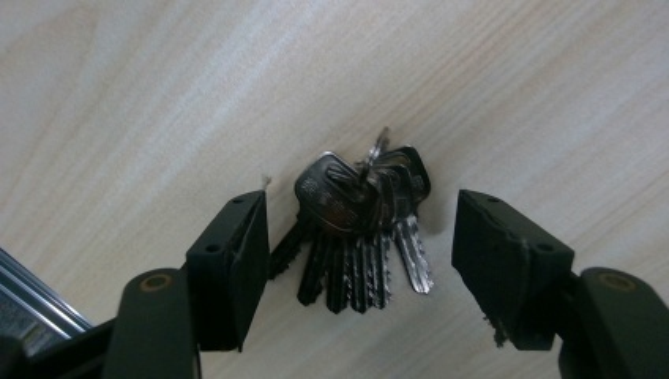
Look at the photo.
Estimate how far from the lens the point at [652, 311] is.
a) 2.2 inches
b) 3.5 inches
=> a
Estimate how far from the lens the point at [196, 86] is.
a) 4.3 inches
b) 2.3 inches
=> a
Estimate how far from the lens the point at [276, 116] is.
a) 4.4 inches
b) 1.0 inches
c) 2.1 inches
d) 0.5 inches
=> a
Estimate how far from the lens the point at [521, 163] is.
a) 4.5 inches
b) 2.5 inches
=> a
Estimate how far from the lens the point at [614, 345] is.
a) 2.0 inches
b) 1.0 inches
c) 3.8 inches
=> a
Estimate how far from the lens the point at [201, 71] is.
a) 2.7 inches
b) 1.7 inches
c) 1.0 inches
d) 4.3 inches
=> d
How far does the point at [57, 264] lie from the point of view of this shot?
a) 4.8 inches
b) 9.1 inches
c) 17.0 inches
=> a
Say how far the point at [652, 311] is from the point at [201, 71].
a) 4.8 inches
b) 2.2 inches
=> a
